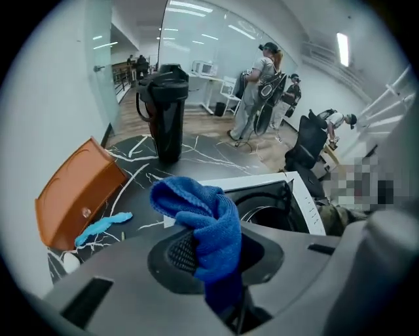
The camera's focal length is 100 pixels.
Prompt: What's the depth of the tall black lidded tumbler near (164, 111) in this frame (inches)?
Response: 5.8 inches

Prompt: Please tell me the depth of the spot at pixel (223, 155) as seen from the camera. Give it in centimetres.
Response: 31.7 centimetres

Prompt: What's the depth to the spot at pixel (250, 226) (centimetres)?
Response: 8.4 centimetres

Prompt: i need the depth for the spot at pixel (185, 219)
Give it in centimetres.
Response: 8.4 centimetres

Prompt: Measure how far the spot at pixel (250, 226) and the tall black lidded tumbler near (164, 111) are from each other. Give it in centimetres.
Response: 20.5 centimetres

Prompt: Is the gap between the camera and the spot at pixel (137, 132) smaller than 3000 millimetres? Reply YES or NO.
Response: YES

